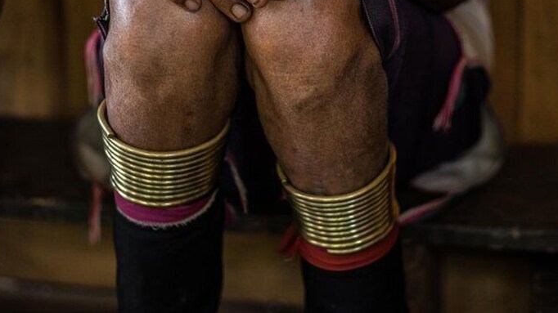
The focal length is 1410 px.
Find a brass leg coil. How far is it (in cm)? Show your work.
Location: (162, 168)
Edge pixels: (110, 162), (216, 176)
Size in pixels = sqrt((216 - 110)^2 + (176 - 162)^2) = 107 px
Real size: about 10.0 cm
Distance = focal length * real size / size in pixels = 1410 * 10.0 / 107 = 131.8 cm
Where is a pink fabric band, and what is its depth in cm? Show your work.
Location: (161, 213)
Edge pixels: (119, 211), (211, 203)
Size in pixels = sqrt((211 - 119)^2 + (211 - 203)^2) = 92 px
Real size: about 8.7 cm
Distance = focal length * real size / size in pixels = 1410 * 8.7 / 92 = 133.3 cm
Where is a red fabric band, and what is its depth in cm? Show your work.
Location: (336, 260)
Edge pixels: (280, 251), (389, 252)
Size in pixels = sqrt((389 - 280)^2 + (252 - 251)^2) = 109 px
Real size: about 10.4 cm
Distance = focal length * real size / size in pixels = 1410 * 10.4 / 109 = 134.5 cm
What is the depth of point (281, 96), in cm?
126.2
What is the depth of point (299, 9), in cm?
123.9
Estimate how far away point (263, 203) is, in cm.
155.3
